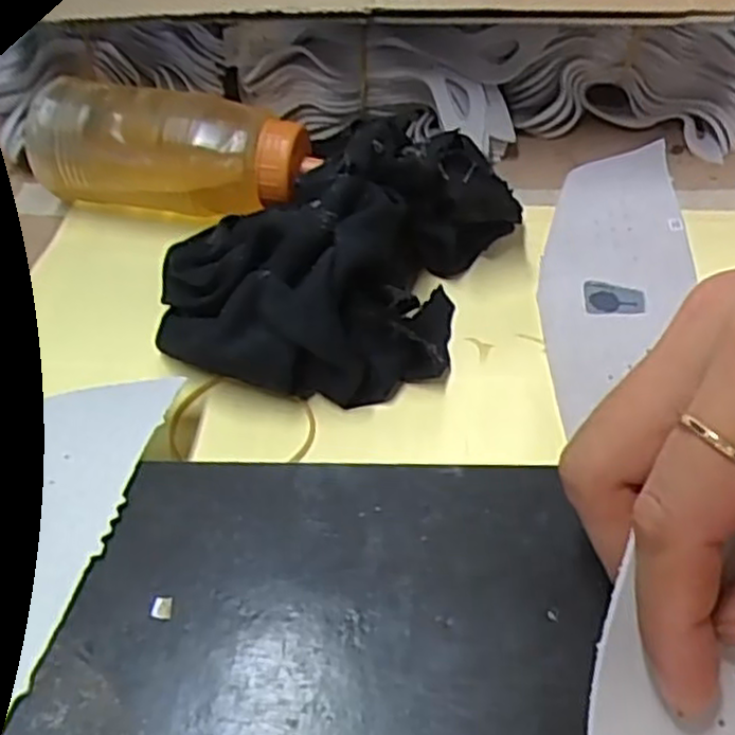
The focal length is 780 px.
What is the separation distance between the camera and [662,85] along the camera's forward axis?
14.00 inches

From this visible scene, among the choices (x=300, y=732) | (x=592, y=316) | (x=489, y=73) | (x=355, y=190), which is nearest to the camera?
(x=300, y=732)

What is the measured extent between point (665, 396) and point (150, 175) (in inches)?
9.00

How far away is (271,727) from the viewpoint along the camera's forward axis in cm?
17.4

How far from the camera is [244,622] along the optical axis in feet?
0.628

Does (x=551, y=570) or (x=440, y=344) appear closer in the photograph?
(x=551, y=570)

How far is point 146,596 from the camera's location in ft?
0.645

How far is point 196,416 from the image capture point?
0.869ft

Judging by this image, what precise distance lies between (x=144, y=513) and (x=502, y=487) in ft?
0.322

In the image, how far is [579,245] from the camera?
1.016 ft

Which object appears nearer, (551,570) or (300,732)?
(300,732)

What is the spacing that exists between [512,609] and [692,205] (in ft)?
0.695

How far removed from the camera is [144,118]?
32.2 centimetres

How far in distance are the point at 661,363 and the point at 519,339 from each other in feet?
0.357

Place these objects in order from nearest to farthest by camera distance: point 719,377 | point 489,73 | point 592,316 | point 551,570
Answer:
point 719,377 < point 551,570 < point 592,316 < point 489,73

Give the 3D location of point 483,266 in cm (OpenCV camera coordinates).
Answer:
(4.5, -4.0, 30.6)

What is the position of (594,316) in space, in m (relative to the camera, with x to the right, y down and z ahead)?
(0.082, -0.019, 0.283)

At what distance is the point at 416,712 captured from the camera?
0.175 m

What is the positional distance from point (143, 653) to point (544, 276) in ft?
0.638

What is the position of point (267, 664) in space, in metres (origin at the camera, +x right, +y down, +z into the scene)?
(-0.024, 0.070, 0.184)

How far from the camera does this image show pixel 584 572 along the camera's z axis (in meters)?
0.195

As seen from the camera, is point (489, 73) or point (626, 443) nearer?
point (626, 443)

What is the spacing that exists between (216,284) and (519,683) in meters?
0.165
